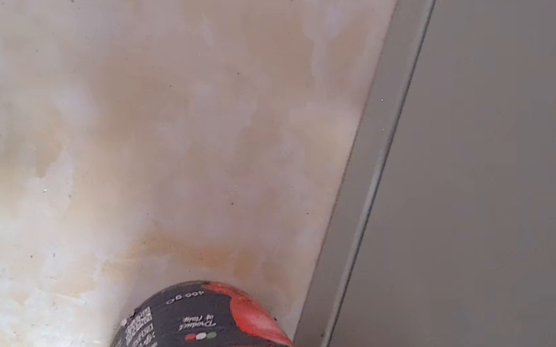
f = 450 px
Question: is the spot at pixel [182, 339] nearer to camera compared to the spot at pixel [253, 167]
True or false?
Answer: true

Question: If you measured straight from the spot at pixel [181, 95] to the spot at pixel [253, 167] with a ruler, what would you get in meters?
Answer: 0.039m

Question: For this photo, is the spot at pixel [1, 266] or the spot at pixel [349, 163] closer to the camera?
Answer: the spot at pixel [1, 266]

